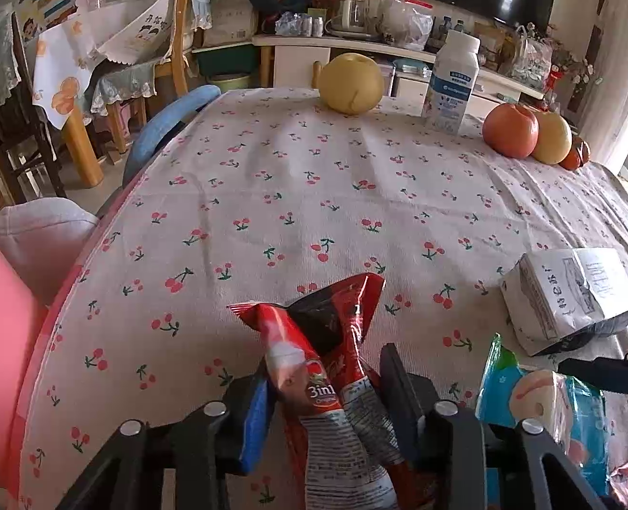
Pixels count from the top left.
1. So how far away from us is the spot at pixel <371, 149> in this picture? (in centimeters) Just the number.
26.6
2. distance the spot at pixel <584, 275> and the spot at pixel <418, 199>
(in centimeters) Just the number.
13.8
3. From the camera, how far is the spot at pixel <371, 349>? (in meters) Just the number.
0.132
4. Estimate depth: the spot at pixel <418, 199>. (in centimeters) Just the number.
21.7
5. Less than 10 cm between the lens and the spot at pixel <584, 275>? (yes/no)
No.
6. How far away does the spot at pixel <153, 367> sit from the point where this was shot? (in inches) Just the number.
4.7
